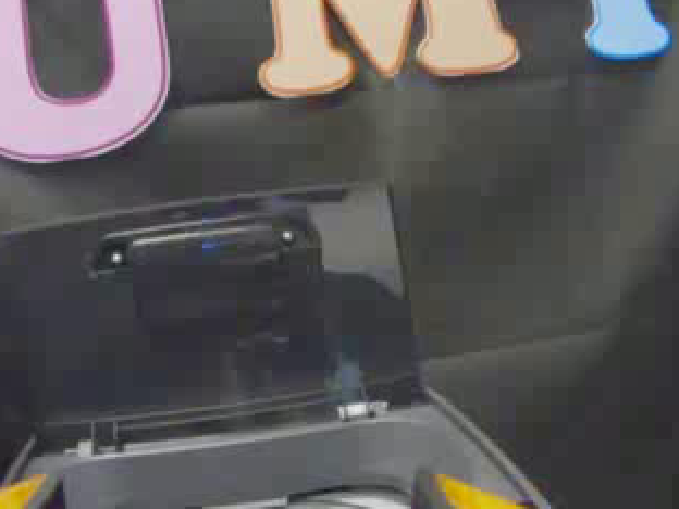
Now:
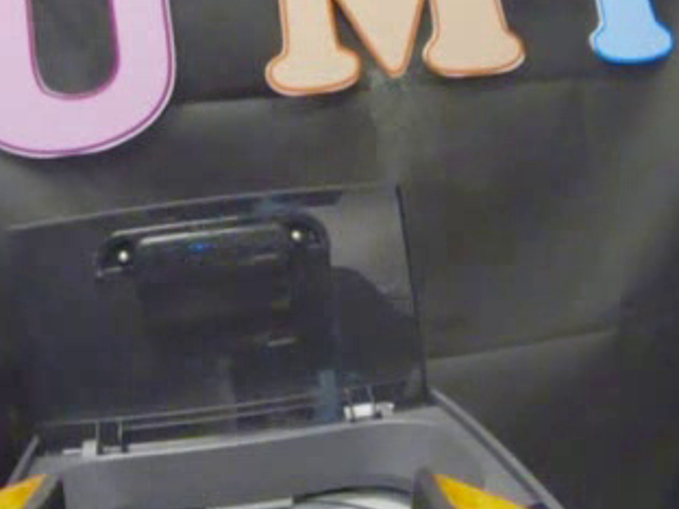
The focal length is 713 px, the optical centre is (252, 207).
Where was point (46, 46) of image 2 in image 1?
[42, 52]
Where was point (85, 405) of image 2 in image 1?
[82, 405]
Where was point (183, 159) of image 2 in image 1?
[180, 162]
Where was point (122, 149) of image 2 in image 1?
[119, 152]
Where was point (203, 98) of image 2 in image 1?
[199, 101]
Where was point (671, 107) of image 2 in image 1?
[669, 103]
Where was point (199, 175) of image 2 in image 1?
[195, 177]
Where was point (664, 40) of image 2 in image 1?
[661, 35]
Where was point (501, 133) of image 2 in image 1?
[497, 132]
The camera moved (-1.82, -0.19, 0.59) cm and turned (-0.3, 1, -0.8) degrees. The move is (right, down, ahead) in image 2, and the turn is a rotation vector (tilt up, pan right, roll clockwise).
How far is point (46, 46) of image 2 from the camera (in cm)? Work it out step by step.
In image 1: (42, 52)
Lens distortion: too large to triangulate
Depth ≈ 79.6 cm
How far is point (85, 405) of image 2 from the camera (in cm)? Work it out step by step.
In image 1: (82, 405)
Lens distortion: too large to triangulate
Depth ≈ 61.3 cm
